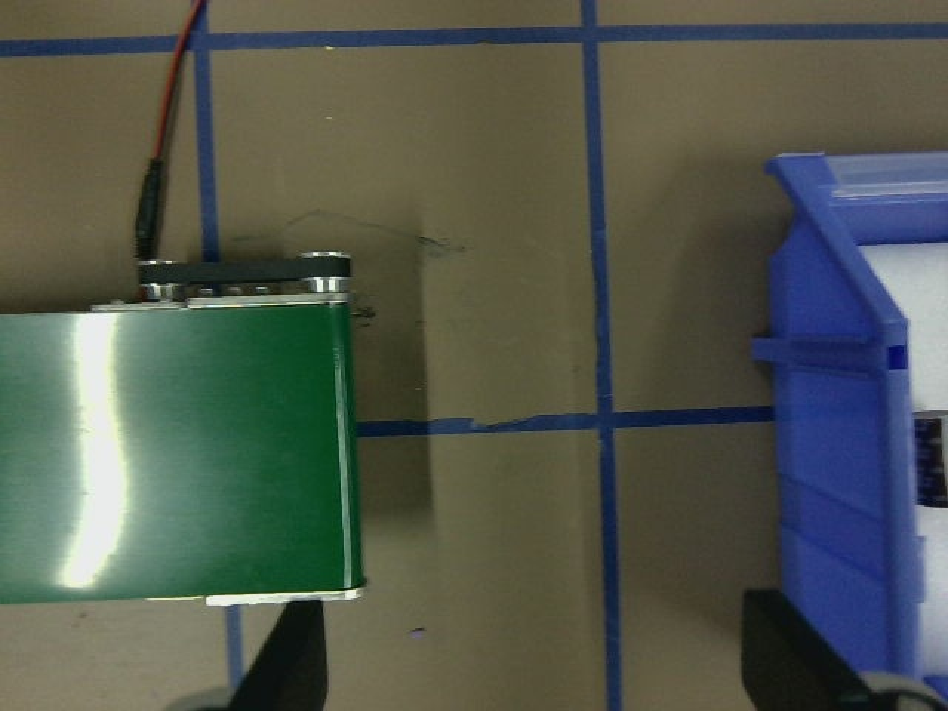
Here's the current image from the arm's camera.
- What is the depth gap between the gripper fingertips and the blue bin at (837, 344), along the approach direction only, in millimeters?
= 184
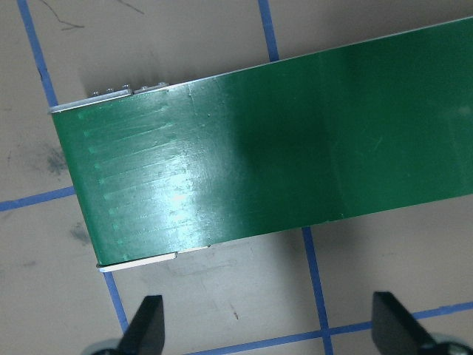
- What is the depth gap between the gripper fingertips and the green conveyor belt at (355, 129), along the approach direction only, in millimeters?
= 151
